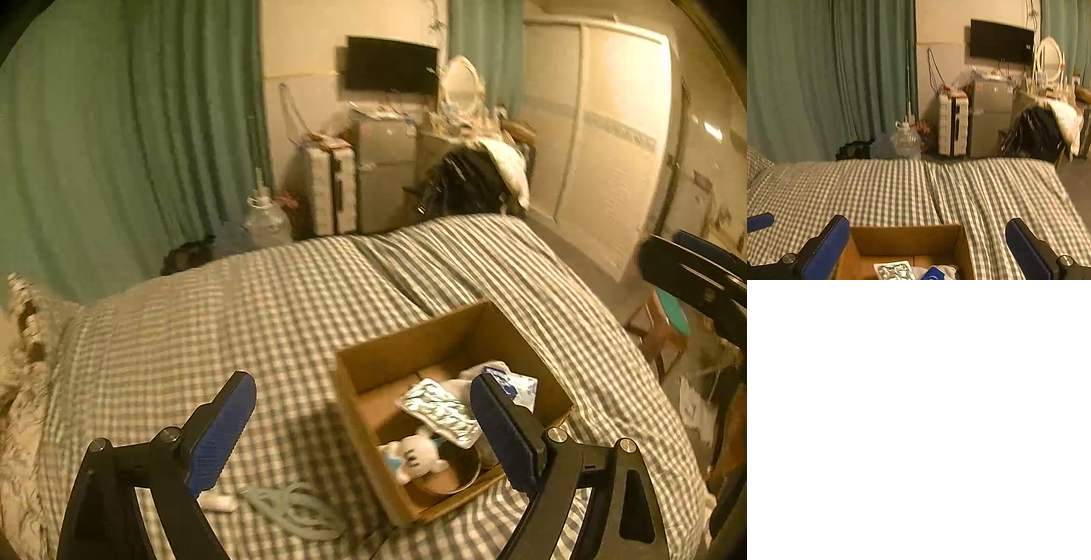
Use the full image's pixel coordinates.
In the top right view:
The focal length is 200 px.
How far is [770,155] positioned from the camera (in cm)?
102.4

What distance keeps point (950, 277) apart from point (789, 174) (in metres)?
0.70

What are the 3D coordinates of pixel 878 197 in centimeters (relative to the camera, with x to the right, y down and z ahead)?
(-11.6, 16.1, 53.0)

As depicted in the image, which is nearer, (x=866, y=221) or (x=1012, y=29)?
(x=866, y=221)

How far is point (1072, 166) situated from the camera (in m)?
1.73

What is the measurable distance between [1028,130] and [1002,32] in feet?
4.17

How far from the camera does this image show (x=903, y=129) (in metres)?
1.69

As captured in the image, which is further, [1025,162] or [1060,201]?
[1025,162]

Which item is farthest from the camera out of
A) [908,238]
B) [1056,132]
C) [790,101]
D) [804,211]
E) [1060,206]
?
[790,101]

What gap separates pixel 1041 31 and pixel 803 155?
108.83 inches

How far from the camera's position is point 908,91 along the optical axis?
7.223 ft

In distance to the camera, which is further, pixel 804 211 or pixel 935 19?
pixel 935 19

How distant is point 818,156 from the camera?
1.65m

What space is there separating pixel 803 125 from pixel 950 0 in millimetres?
1890

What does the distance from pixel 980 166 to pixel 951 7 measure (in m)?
1.88

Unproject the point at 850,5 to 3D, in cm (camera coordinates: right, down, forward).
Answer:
(-78.6, -155.8, 175.2)

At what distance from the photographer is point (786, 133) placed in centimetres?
120.5

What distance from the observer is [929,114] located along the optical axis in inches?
88.00

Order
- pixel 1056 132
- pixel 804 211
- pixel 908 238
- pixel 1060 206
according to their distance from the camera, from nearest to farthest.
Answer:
pixel 908 238 < pixel 1060 206 < pixel 804 211 < pixel 1056 132

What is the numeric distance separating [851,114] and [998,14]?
6.735 feet

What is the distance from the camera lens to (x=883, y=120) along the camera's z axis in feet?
7.57

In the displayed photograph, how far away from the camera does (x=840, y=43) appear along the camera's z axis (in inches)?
75.56

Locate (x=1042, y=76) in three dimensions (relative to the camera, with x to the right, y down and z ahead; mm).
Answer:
(1352, -746, 1794)
